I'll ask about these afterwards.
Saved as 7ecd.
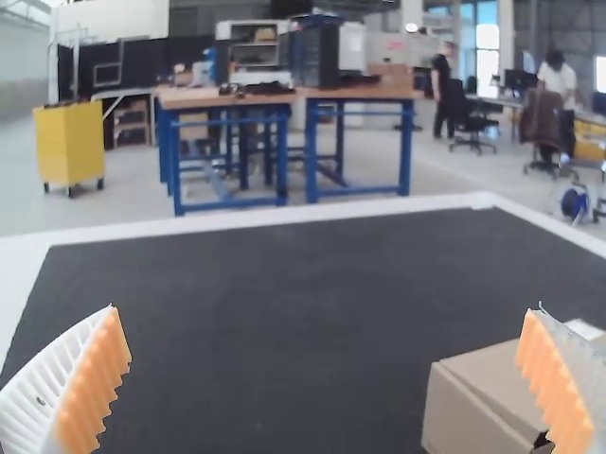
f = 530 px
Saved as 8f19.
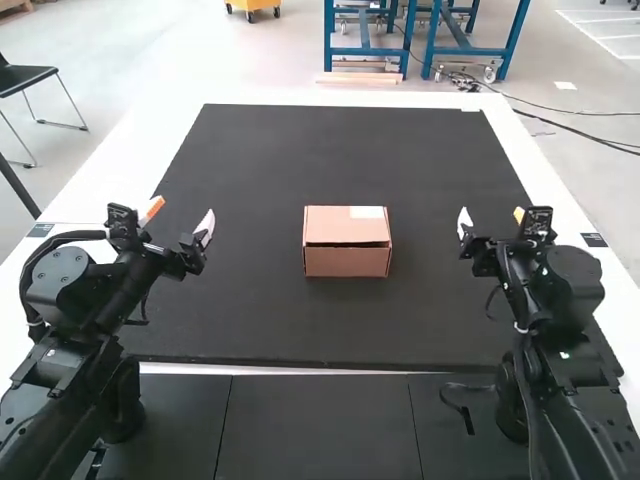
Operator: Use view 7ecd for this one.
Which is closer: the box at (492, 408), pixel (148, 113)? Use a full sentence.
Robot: Of pixel (148, 113) and the box at (492, 408), the one nearer the lens is the box at (492, 408).
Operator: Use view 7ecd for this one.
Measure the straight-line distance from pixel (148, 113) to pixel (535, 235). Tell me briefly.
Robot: The distance of pixel (148, 113) from pixel (535, 235) is about 5.65 metres.
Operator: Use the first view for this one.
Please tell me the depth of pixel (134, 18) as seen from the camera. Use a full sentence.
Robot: From where the picture was taken, pixel (134, 18) is about 5.93 metres away.
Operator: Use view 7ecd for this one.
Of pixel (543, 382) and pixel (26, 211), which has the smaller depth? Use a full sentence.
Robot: Measured from the camera, the closer of pixel (543, 382) and pixel (26, 211) is pixel (543, 382).
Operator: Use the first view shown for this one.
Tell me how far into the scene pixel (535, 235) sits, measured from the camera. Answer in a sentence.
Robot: The distance between the camera and pixel (535, 235) comes out to 0.99 metres.
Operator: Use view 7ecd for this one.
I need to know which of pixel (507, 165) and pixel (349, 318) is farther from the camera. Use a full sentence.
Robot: Ranking pixel (507, 165) and pixel (349, 318) by depth, the farther comes out as pixel (507, 165).
